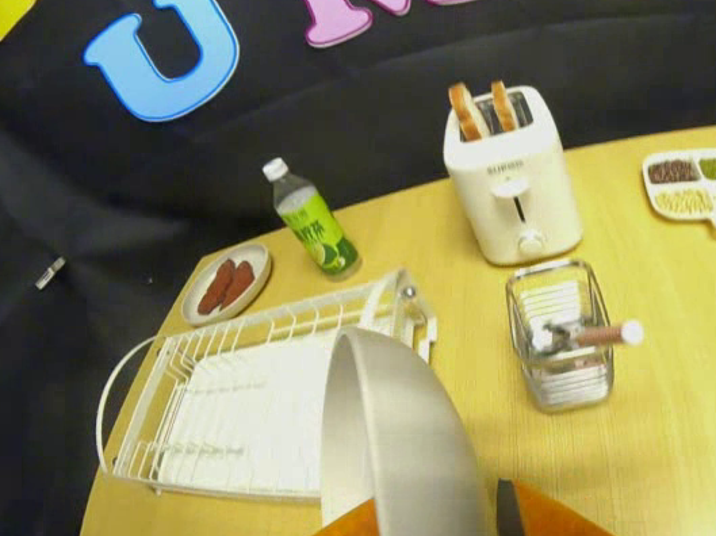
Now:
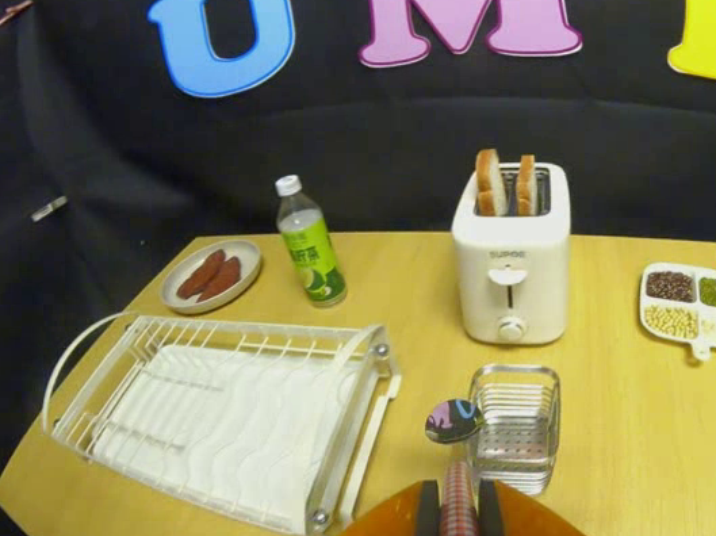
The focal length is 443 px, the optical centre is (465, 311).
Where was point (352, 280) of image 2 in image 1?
[364, 248]
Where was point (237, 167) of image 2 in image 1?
[218, 174]
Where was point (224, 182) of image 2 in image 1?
[210, 192]
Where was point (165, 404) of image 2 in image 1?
[214, 413]
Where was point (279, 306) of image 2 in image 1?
[299, 291]
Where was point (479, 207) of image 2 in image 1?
[465, 135]
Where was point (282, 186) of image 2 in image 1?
[269, 171]
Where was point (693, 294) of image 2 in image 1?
[696, 174]
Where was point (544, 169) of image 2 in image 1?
[517, 93]
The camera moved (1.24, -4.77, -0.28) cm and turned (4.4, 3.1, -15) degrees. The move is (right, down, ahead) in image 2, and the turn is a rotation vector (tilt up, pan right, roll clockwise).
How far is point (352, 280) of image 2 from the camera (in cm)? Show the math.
In image 1: (364, 248)
Lens distortion: too large to triangulate
Depth ≈ 64.0 cm
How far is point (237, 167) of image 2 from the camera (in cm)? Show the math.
In image 1: (218, 174)
Lens distortion: too large to triangulate
Depth ≈ 72.9 cm
